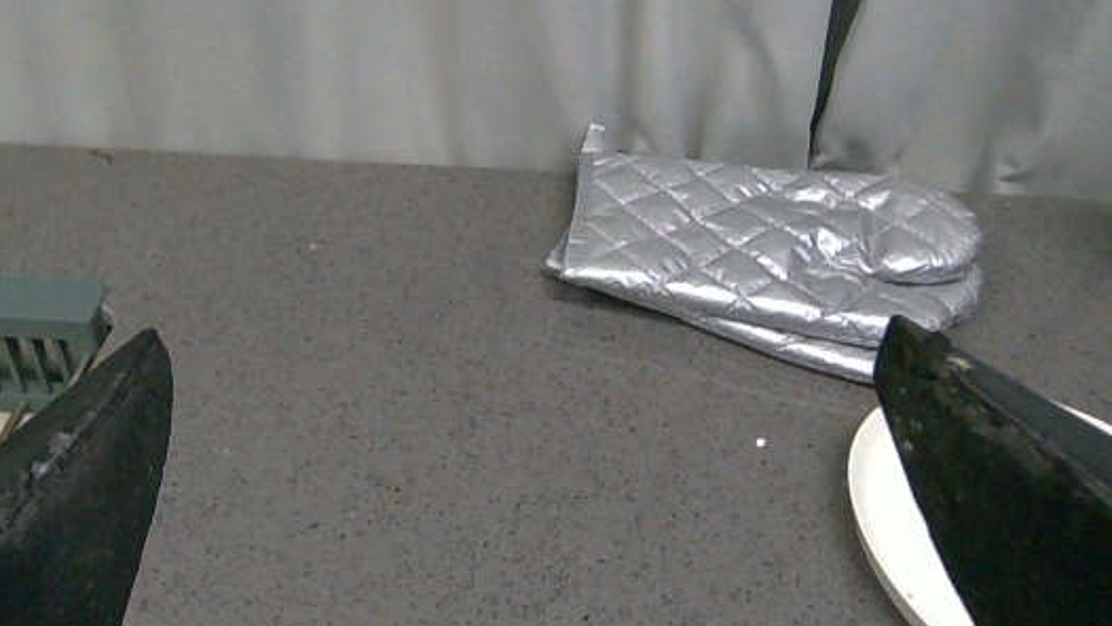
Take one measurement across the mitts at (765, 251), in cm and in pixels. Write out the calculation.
True size ~ 25.1 cm
Endpoints: (573, 203), (975, 304)
Size in the image = sqrt((975 - 573)**2 + (304 - 203)**2) = 414 px
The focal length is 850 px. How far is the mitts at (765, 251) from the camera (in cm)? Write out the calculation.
Depth = focal length * true size / size in the image = 850 * 25.1 / 414 = 51.5 cm
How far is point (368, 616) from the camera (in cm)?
35.5
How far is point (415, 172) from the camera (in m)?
0.649
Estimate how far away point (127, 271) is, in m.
0.546
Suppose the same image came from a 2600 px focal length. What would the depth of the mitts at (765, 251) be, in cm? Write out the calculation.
Depth = focal length * true size / size in the image = 2600 * 25.1 / 414 = 157.6 cm
